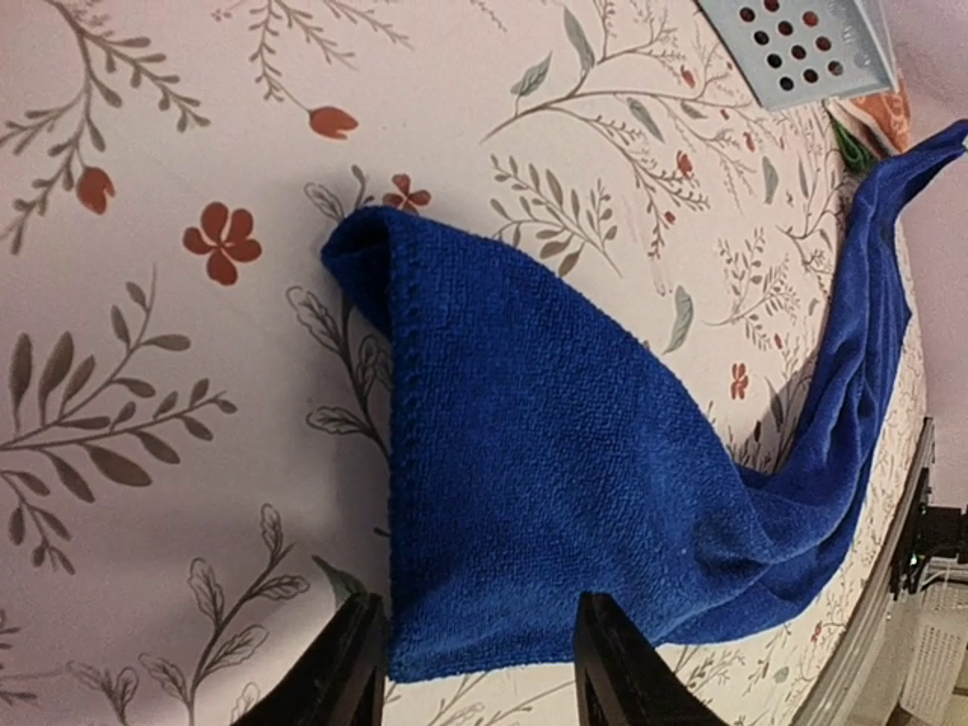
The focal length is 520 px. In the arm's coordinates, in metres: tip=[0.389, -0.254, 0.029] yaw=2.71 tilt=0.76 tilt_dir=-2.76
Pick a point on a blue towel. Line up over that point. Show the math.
Blue towel: at (560, 469)
Where the gripper would land: (454, 600)
Offset right in the picture ≈ 0.022 m
Offset up in the picture ≈ 0.028 m
Picture right, in the arm's axes = (cos(yaw), sin(yaw)) = (cos(2.71), sin(2.71)) = (-0.908, 0.418)
Picture up, in the arm's axes = (-sin(yaw), cos(yaw)) = (-0.418, -0.908)
Move = offset right · picture right + offset up · picture up = 0.022 · (-0.908, 0.418) + 0.028 · (-0.418, -0.908) = (-0.032, -0.016) m
Target = tip + move = (0.389, -0.254) + (-0.032, -0.016) = (0.357, -0.270) m
Distance to move = √((-0.032)² + (-0.016)²) = 0.036 m
Lined up before moving (within 0.02 m)? 0.036 ≥ 0.02, so no
